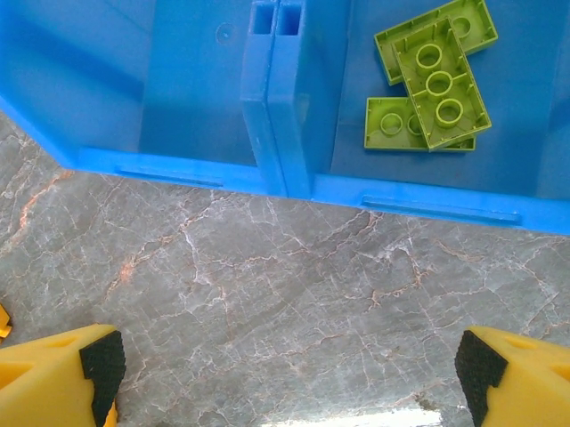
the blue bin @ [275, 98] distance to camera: 132 mm
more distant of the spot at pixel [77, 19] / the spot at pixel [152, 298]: the spot at pixel [152, 298]
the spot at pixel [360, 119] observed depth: 230 mm
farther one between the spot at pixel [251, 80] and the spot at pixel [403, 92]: the spot at pixel [403, 92]
